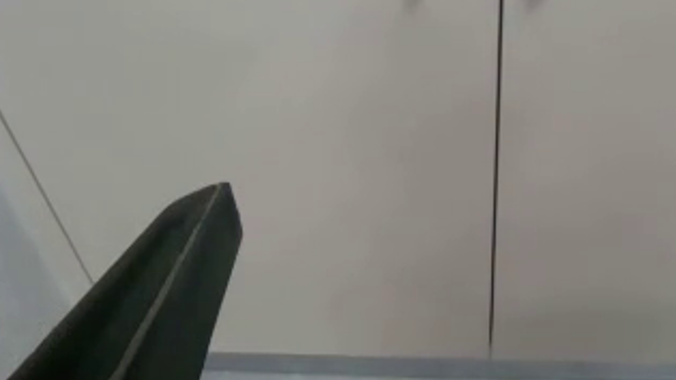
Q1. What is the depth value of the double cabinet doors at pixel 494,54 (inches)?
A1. That's 19.0 inches.

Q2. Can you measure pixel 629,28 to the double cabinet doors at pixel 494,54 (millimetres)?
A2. roughly 92 millimetres

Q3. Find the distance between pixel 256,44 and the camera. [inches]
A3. 20.1 inches from the camera.

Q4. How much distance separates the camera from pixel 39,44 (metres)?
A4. 0.543 metres.

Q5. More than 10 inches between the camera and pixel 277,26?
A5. Yes.

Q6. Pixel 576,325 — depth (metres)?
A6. I'd estimate 0.654 metres.

